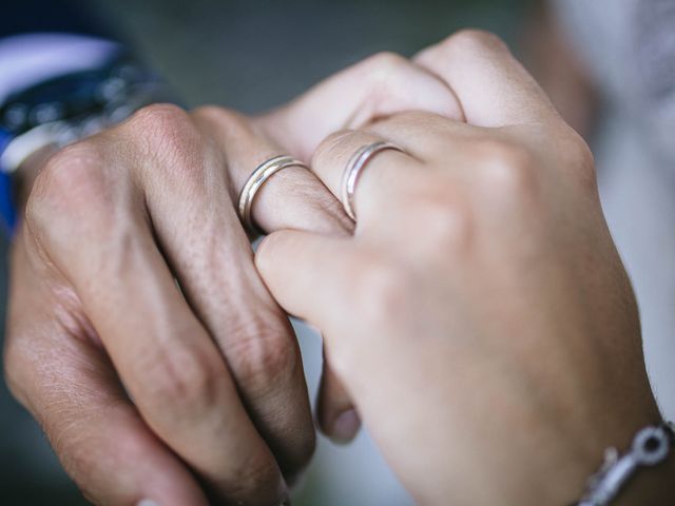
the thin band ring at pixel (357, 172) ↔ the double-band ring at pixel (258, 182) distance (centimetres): 3
